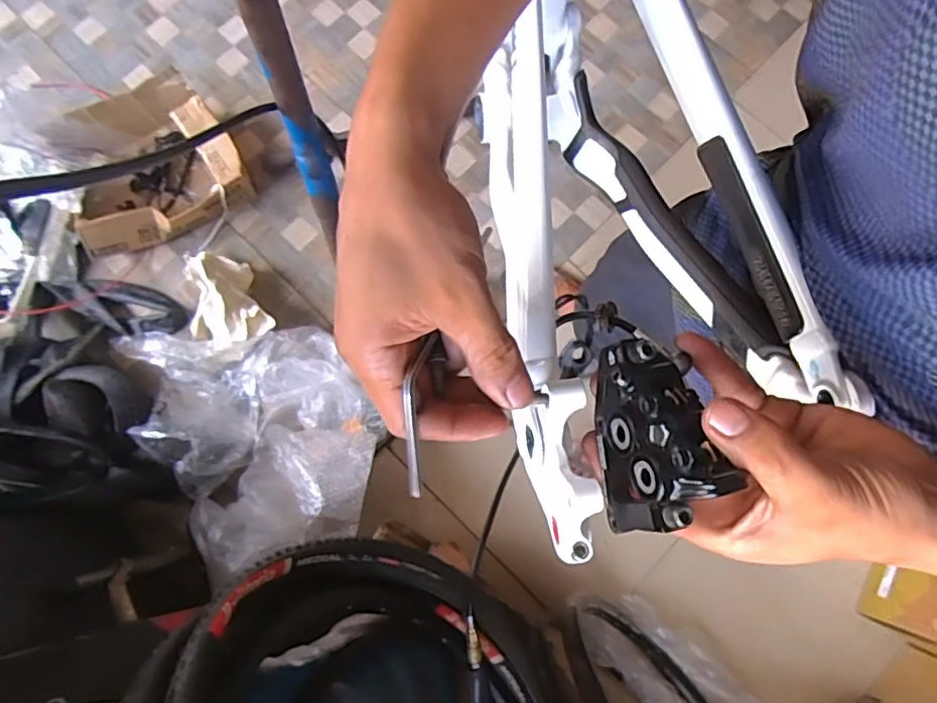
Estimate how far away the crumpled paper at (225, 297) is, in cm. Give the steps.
Opposite edges: (223, 256), (223, 343)
True span ≈ 19.3 cm
Span in the image = 343 - 256 = 87 px
Focal length ≈ 600 px
Depth = focal length × true span / span in the image = 600 × 19.3 / 87 = 133.1 cm
